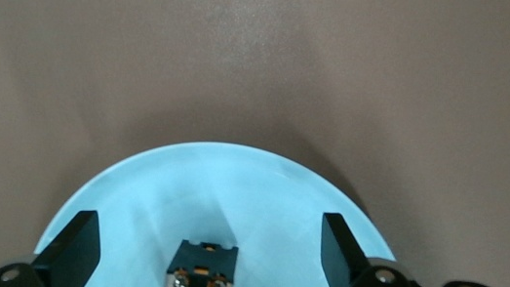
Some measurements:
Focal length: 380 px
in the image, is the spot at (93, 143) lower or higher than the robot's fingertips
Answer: higher
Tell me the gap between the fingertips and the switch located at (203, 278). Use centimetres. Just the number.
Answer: 2.0
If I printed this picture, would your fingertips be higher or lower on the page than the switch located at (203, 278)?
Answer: higher
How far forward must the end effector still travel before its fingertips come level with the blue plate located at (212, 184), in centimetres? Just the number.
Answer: 2.4
